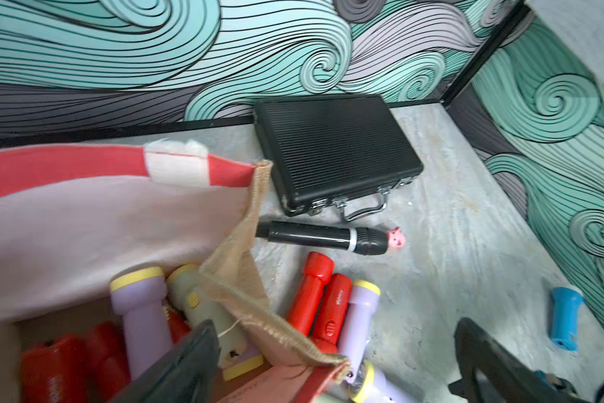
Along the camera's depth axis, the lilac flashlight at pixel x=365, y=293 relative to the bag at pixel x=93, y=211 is farther.
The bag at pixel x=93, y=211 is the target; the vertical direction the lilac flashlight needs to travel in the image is up.
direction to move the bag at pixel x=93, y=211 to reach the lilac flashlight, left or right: right
